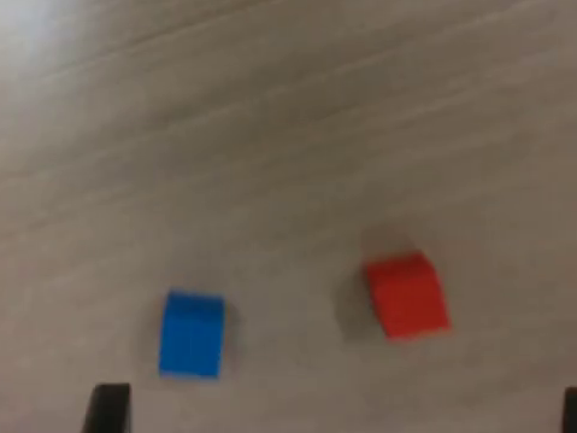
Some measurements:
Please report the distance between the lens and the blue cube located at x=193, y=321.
roughly 0.305 m
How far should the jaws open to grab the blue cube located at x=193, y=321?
roughly 0.026 m
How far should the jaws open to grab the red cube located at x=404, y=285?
roughly 0.027 m
